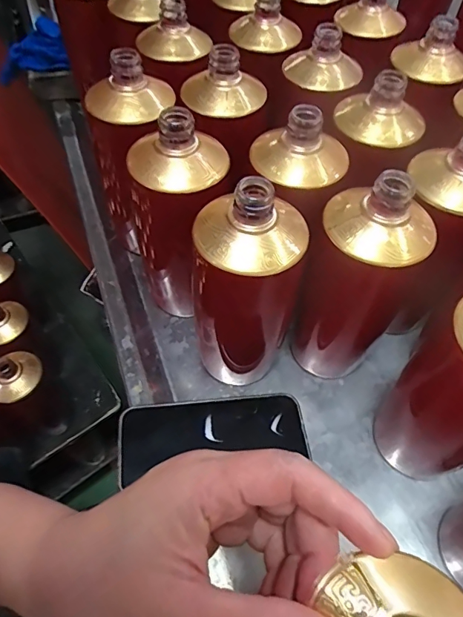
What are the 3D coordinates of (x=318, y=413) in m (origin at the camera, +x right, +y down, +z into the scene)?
(0.081, 0.097, 0.399)

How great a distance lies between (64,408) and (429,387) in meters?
0.611

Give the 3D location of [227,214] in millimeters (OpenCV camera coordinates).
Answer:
(-3, -62, 283)

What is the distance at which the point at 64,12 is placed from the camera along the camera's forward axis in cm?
52.0

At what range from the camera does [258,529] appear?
208 millimetres

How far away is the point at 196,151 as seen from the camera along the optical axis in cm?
32.2

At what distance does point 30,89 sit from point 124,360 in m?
0.446

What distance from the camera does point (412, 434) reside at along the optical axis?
13.18 inches

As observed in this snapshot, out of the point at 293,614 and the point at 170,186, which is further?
the point at 170,186

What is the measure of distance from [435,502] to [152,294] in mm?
329

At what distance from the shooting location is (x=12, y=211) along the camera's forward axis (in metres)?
1.199

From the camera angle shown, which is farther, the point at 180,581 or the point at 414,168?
the point at 414,168

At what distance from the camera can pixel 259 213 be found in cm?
26.7

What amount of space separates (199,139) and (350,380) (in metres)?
0.259

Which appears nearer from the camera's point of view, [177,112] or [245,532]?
[245,532]

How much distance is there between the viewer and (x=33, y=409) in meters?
0.592

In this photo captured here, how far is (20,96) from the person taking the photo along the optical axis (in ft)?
2.083

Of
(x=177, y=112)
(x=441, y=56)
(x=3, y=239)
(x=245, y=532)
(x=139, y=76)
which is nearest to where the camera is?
(x=245, y=532)

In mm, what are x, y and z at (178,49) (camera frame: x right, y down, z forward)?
(-53, -258, 427)

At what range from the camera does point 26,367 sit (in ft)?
1.960

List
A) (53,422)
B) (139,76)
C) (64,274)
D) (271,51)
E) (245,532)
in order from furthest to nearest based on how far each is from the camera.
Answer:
(64,274) > (53,422) > (271,51) > (139,76) > (245,532)

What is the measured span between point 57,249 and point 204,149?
1.016 metres

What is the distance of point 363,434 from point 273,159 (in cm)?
25.0
